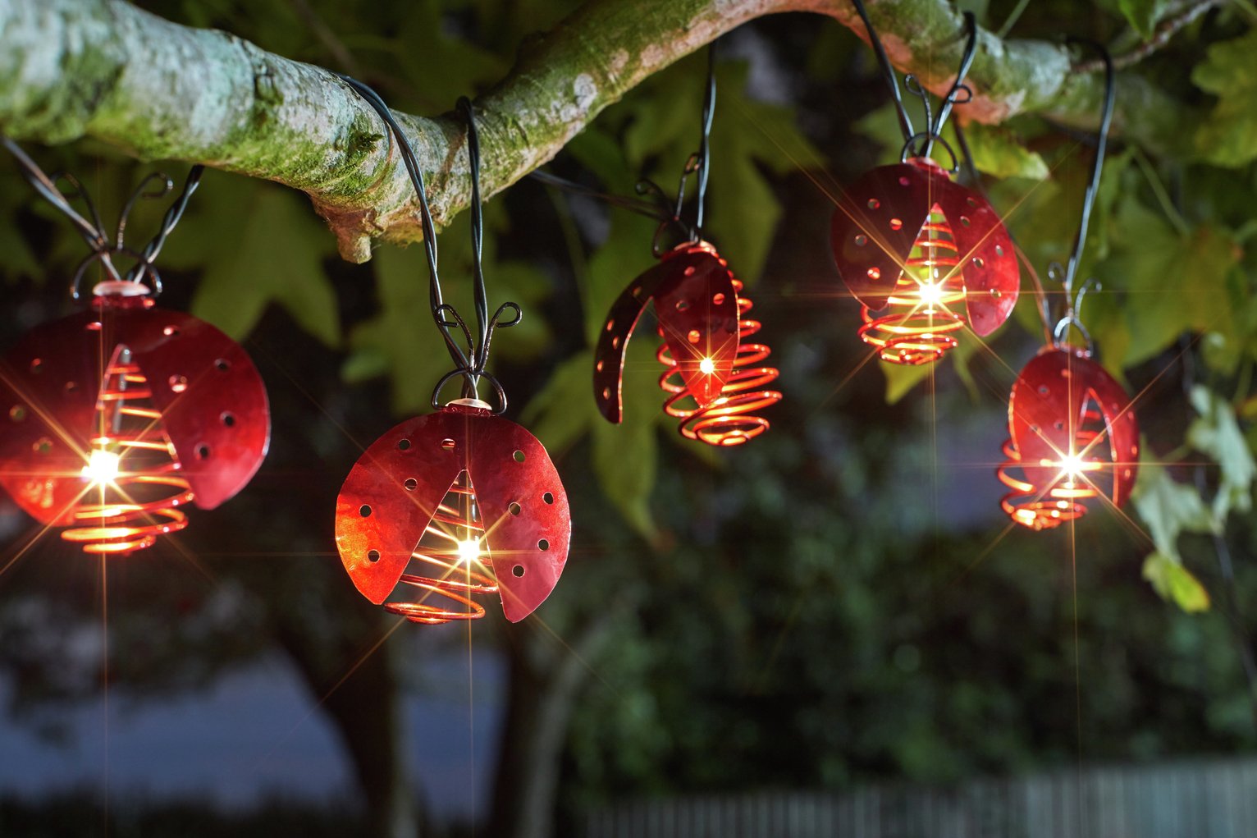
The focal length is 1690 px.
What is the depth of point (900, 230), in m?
0.46
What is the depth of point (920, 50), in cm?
53.4
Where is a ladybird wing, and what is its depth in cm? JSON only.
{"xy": [521, 512], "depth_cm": 40.9}
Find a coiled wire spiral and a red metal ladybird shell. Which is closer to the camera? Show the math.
Coiled wire spiral: pixel (137, 469), depth ≈ 45.0 cm
Red metal ladybird shell: pixel (421, 488), depth ≈ 40.6 cm
Depths: 40.6 < 45.0
Closer: red metal ladybird shell
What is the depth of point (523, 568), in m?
0.41
